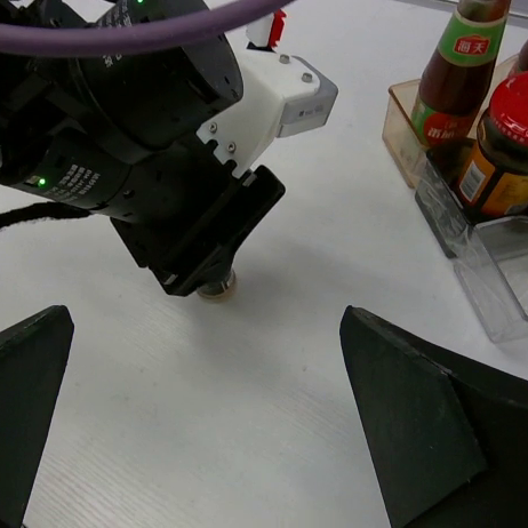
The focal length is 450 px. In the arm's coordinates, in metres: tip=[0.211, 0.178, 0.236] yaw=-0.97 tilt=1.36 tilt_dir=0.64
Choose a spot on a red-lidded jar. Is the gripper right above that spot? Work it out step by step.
Red-lidded jar: pixel (525, 128)
Spot straight below the gripper: (256, 421)
Error right in the image ≈ 0.191 m
Error up in the image ≈ 0.155 m
Image right, in the arm's axes = (cos(yaw), sin(yaw)) = (cos(-0.97), sin(-0.97)) = (0.565, -0.825)
Image up, in the arm's axes = (-sin(yaw), cos(yaw)) = (0.825, 0.565)
Move = error right × image right + error up × image up = 0.191 × (0.565, -0.825) + 0.155 × (0.825, 0.565) = (0.236, -0.070) m
Goal = tip + move = (0.211, 0.178) + (0.236, -0.070) = (0.447, 0.108) m
Distance to move = √(0.236² + (-0.070)²) = 0.246 m
Lined up (within 0.02 m)? 0.246 ≥ 0.02, so no
